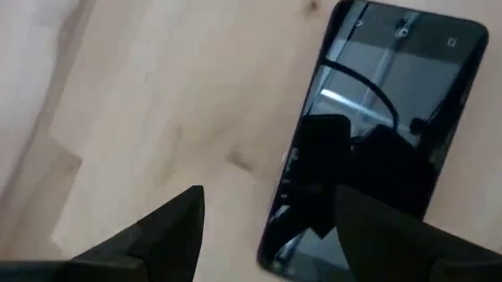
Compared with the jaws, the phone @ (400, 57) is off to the right.
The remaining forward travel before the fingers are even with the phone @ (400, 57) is 5 cm.
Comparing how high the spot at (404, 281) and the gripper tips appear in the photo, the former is lower.
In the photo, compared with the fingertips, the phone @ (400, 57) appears higher.
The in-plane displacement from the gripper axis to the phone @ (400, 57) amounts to 6 cm right and 5 cm up.
